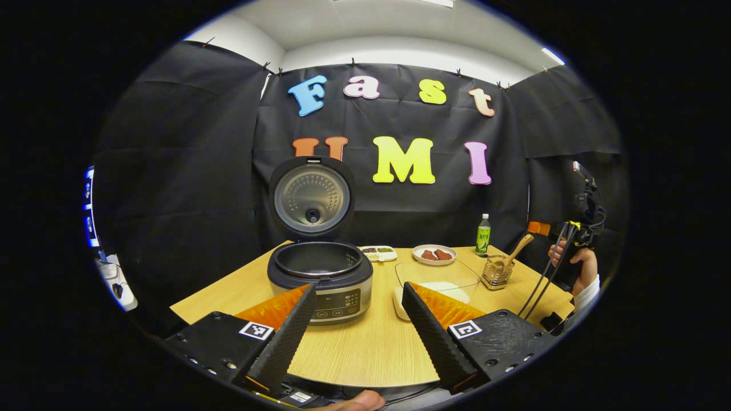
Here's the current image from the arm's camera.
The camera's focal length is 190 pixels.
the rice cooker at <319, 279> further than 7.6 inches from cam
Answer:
yes
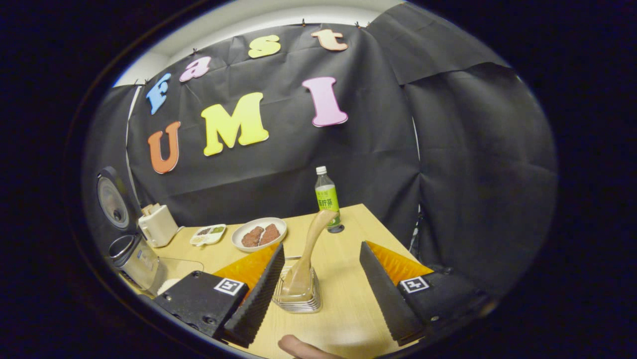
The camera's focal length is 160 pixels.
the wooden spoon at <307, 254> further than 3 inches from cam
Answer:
yes
